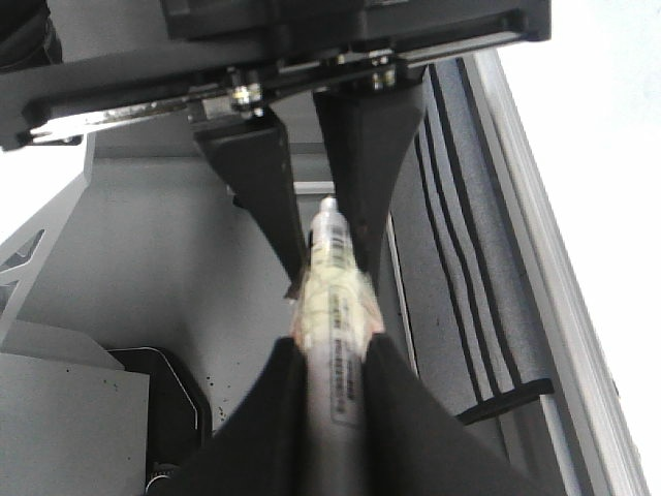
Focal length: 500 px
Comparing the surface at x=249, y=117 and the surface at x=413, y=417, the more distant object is the surface at x=249, y=117.
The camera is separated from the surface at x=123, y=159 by 128.8 cm.
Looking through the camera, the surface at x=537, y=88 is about 36.8 cm away.
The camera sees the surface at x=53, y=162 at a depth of 42.4 cm.
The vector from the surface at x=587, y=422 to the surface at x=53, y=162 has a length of 43.6 cm.
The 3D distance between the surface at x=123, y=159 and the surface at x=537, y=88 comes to 114.9 cm.
